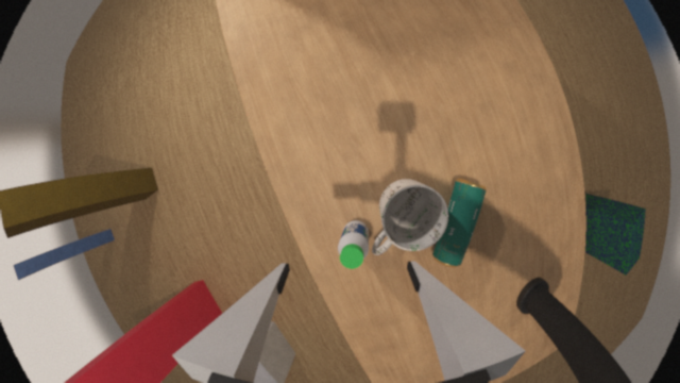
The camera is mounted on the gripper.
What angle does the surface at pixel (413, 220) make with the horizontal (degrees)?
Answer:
0 deg.
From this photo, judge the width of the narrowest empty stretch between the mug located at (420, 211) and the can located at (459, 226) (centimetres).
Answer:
1.9 cm.
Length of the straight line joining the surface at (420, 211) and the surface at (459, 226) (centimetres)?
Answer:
7.0 cm.
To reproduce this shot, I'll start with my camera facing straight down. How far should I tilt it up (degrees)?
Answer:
11 deg.
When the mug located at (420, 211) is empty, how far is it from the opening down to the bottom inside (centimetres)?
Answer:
7.5 cm.
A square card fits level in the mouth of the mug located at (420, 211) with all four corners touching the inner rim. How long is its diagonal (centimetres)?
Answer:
8.3 cm.
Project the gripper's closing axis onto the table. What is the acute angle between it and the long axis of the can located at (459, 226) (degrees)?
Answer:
76 deg.
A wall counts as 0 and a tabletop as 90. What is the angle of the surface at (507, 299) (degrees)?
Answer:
90 deg.
